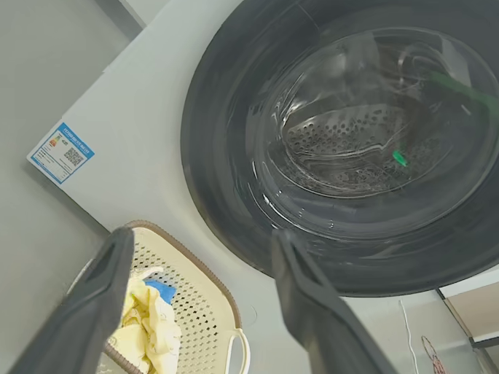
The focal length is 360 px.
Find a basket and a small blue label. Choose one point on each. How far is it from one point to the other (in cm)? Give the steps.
Basket: at (203, 301), depth ≈ 65.1 cm
Small blue label: at (64, 153), depth ≈ 56.4 cm
Difference in the image plane ≈ 34.1 cm
Depth difference = 65.1 - 56.4 = 8.7 cm
Distance = √(difference in the image plane² + depth difference²) = √(34.1² + 8.7²) = 35.2 cm
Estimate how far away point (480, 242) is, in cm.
46.9
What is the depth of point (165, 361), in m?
0.514
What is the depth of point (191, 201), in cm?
56.7
